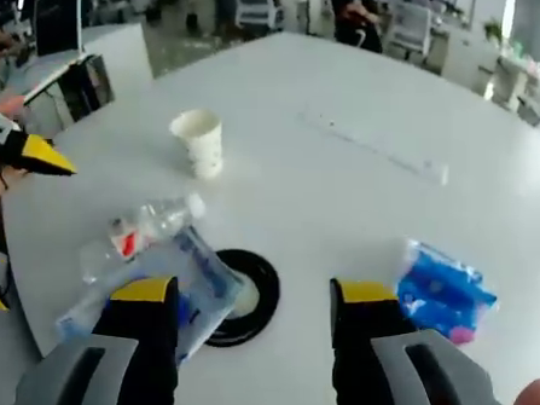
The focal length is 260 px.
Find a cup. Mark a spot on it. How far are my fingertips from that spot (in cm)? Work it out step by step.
Where the fingertips would meet: pixel (271, 273), depth ≈ 12.8 cm
Cup: pixel (195, 127), depth ≈ 37.2 cm
Ahead = object depth − fingertip depth = 37.2 − 12.8 = 24.4 cm
Right of the fingertips ≈ -9.3 cm
Down from the fingertips ≈ -11.6 cm
Distance = √(ahead² + right² + down²) = √(24.4² + (-9.3)² + (-11.6)²) = 28.6 cm
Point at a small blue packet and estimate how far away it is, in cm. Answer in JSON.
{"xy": [442, 296], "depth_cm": 19.6}
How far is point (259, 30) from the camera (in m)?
2.564
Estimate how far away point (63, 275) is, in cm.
25.3
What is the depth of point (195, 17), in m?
3.886
